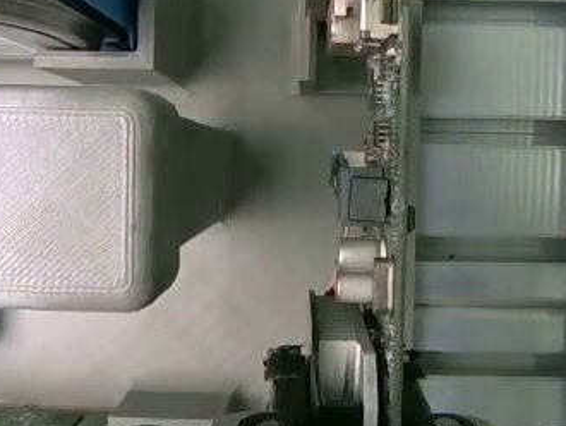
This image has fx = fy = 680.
Checking: how far is the grey holder @ column 174, row 409 from my camera right now? In cm, please. Don't guess: give "null" if it isn't shown.
Answer:
21.6 cm
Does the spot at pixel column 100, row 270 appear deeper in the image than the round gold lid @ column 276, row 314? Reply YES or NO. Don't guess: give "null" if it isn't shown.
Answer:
null
